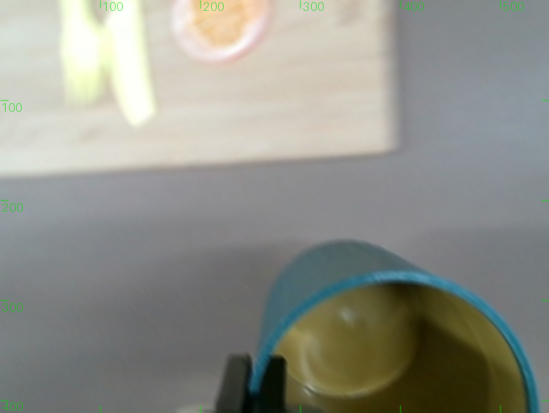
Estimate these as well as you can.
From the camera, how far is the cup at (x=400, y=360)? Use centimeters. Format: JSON {"value_cm": 22.3}
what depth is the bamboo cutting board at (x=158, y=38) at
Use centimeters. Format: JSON {"value_cm": 34.2}
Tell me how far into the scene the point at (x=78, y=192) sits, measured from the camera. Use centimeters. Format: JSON {"value_cm": 36.9}
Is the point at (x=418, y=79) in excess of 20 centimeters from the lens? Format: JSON {"value": true}
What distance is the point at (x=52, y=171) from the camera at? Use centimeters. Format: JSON {"value_cm": 36.7}
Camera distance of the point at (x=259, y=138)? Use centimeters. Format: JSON {"value_cm": 33.9}
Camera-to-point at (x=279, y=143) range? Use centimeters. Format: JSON {"value_cm": 33.7}
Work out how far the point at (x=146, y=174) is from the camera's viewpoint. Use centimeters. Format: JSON {"value_cm": 36.1}
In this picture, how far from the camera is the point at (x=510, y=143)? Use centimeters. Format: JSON {"value_cm": 32.9}
